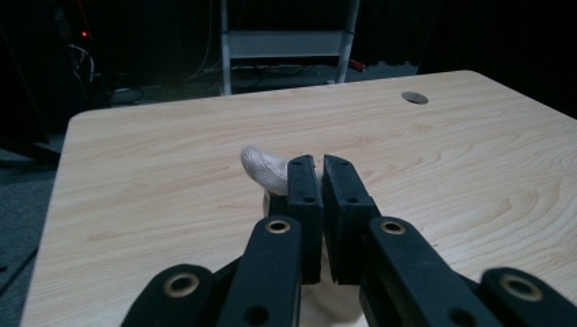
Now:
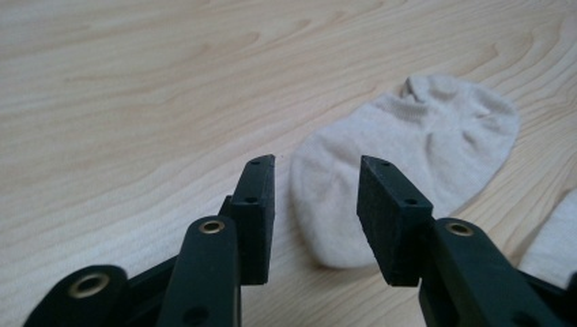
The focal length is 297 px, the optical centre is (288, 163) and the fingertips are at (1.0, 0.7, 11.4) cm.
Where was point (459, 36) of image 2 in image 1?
[481, 190]
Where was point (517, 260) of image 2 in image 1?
out of view
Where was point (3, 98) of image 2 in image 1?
[185, 217]
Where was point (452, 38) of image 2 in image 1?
[475, 192]
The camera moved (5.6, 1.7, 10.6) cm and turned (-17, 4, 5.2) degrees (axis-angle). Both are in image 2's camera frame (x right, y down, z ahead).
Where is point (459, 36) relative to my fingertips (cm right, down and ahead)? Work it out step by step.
Same point in image 1: (481, 190)
Lens distortion: small
With the camera's turn undone = (481, 190) rotated by (17, -4, -5.2) degrees = (455, 85)
Disparity in y = 85 - 36 = 49 px
Pixels from centre = 85 - 163 = -78 px
Depth = (focal length * move down - pixels from centre * move ahead) / disparity = (297 * 1.7 - (-78) * 10.6) / 49 = (504.9 - (-826.8)) / 49 = 1331.7 / 49 = 27.2 cm
Right of the camera ≈ 15.9 cm
Down from the camera ≈ -11.8 cm
Offset = (right, down, depth) - fingertips = (15.9, -11.8, 27.2) - (1.0, 0.7, 11.4) = (14.9, -12.5, 15.8) cm
Between the fingers? no
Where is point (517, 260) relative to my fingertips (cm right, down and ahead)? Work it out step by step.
Same point in image 1: out of view, so can't triangulate
Depth ≈ 14.9 cm
Right of the camera ≈ 11.7 cm
Down from the camera ≈ 4.9 cm
Offset = (right, down, depth) - fingertips = (11.7, 4.9, 14.9) - (1.0, 0.7, 11.4) = (10.7, 4.2, 3.5) cm
Between the fingers? no
